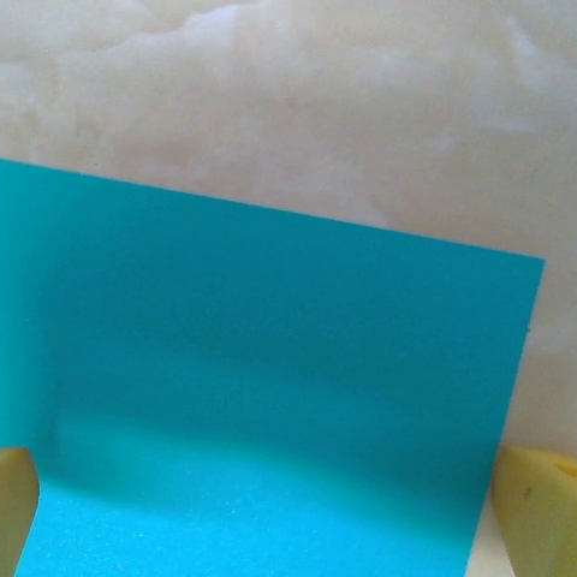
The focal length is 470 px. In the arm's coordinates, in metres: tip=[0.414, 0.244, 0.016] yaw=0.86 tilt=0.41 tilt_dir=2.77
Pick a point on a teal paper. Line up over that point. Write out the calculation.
Teal paper: at (244, 390)
Spot straight below the gripper: (266, 459)
Gap right in the image ≈ -0.004 m
Gap up in the image ≈ 0.016 m
Image right, in the arm's axes = (cos(yaw), sin(yaw)) = (cos(0.86), sin(0.86)) = (0.652, 0.758)
Image up, in the arm's axes = (-sin(yaw), cos(yaw)) = (-0.758, 0.652)
Move = gap right × image right + gap up × image up = -0.004 × (0.652, 0.758) + 0.016 × (-0.758, 0.652) = (-0.015, 0.007) m
New position = tip + move = (0.414, 0.244) + (-0.015, 0.007) = (0.399, 0.251) m
Distance to move = √((-0.015)² + 0.007²) = 0.017 m
Lined up already (within 0.02 m)? 0.017 < 0.02, so yes
